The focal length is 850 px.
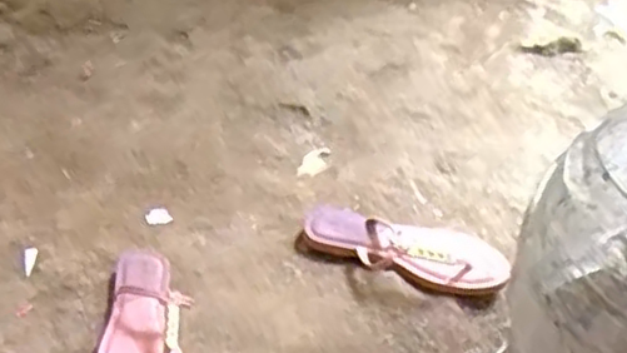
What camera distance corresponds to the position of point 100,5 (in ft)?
4.608

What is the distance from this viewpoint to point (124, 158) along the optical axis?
1.118 m

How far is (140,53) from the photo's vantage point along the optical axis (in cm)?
127.6

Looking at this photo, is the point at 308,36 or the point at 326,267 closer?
the point at 326,267

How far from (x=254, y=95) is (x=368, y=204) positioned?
26.4 centimetres

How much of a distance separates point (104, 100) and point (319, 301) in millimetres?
443

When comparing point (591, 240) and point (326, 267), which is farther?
point (326, 267)

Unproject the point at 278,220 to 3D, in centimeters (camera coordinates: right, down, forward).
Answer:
(-4.5, 5.4, 103.1)

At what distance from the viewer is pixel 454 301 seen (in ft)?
3.127

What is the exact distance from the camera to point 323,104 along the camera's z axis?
1.194m

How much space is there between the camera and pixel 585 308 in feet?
1.465

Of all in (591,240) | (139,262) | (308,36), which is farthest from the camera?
(308,36)

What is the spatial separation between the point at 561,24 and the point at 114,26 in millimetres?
684

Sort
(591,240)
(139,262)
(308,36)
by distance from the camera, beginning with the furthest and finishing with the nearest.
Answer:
(308,36) > (139,262) > (591,240)

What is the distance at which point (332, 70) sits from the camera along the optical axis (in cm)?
123.4

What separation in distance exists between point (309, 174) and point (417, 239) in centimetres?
21.1

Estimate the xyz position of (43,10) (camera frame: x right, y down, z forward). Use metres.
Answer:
(-0.459, -0.284, 1.396)

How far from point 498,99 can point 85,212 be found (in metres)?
0.582

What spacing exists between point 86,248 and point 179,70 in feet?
1.171

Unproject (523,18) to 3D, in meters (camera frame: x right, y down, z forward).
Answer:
(0.306, -0.236, 1.361)

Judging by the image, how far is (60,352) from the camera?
860 millimetres

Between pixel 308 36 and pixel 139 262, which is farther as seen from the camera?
pixel 308 36

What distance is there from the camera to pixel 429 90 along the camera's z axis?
3.997ft
